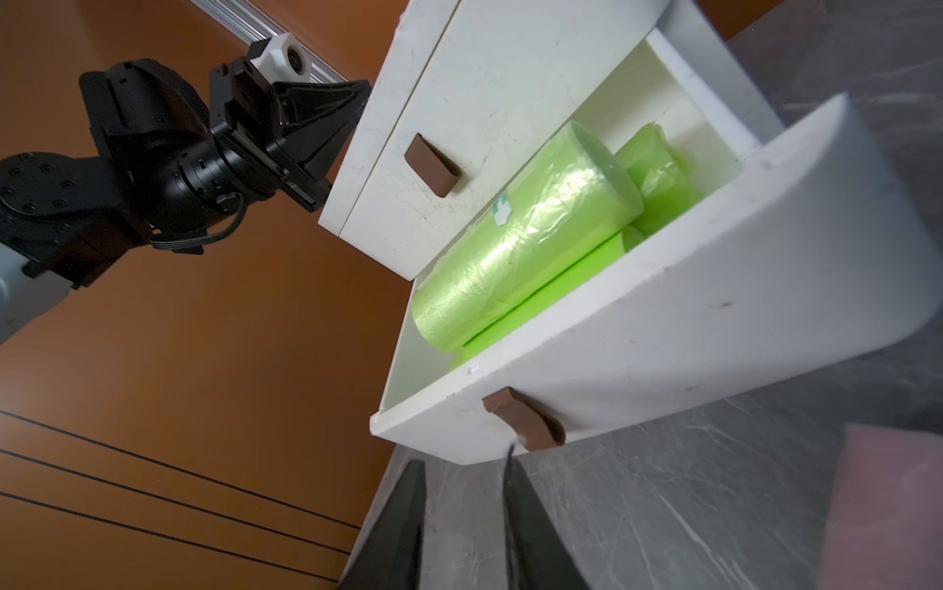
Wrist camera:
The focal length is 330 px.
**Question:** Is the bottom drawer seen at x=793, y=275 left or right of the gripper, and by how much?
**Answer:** For the bottom drawer seen at x=793, y=275: 8.7 centimetres to the right.

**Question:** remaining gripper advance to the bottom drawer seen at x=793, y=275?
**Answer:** Still 1.7 centimetres.

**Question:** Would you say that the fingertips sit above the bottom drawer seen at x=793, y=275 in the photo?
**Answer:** No.

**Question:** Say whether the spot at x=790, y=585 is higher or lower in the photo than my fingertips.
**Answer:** In the photo, the spot at x=790, y=585 appears lower than the fingertips.

